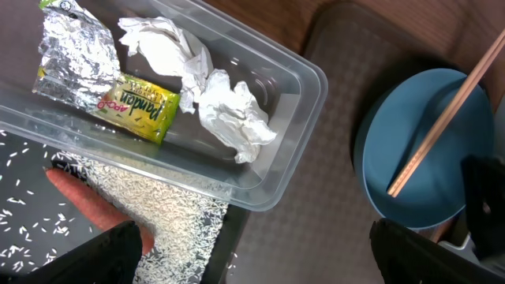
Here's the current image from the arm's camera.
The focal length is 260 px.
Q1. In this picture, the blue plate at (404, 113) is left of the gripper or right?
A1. right

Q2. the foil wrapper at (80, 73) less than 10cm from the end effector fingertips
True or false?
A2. false

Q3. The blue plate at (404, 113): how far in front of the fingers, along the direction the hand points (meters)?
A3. 0.258

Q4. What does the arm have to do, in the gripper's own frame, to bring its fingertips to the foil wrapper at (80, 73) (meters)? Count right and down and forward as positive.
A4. [-0.164, -0.025, 0.173]

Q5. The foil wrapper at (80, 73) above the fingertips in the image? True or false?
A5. true

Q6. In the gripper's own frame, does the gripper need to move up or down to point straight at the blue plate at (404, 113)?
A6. down

